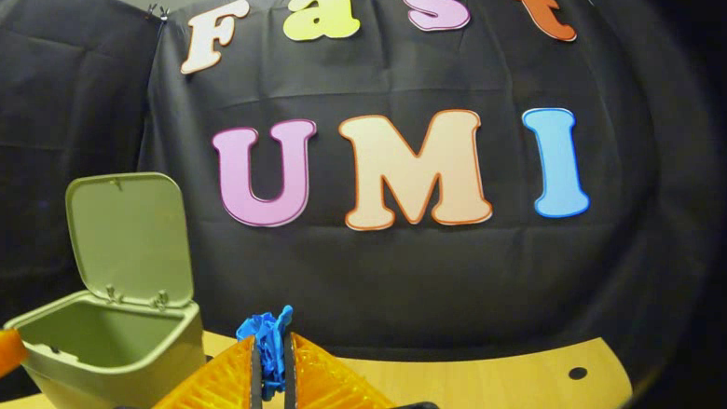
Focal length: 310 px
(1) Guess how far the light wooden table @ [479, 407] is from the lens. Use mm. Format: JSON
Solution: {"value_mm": 438}
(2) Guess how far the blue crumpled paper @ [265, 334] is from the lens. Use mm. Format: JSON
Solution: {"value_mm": 120}
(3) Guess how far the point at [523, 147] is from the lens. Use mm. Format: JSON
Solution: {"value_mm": 723}
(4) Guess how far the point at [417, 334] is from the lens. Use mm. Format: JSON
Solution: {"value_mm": 770}
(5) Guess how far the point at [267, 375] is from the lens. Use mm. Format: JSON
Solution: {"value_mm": 98}
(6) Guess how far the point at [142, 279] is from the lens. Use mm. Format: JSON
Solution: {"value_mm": 316}
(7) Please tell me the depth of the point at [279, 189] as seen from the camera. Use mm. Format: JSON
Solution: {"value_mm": 853}
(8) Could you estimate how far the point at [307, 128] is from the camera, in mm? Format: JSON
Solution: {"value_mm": 847}
